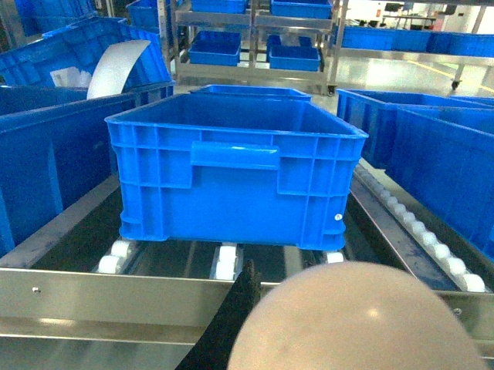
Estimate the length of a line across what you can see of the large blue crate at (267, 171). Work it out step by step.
Actual span ≈ 29.1 cm
Opposite edges: (118, 163), (351, 177)
Span in pixels = √((351 - 118)² + (177 - 163)²) = 233 px
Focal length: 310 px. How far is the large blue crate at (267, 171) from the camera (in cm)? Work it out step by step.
Distance from the camera = focal length · actual span / span in pixels = 310 · 29.1 / 233 = 38.7 cm
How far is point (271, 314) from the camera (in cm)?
7.8
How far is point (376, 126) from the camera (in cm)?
82.3
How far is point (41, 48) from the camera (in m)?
0.719
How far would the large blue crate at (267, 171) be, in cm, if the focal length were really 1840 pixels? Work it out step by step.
Distance from the camera = focal length · actual span / span in pixels = 1840 · 29.1 / 233 = 229.8 cm
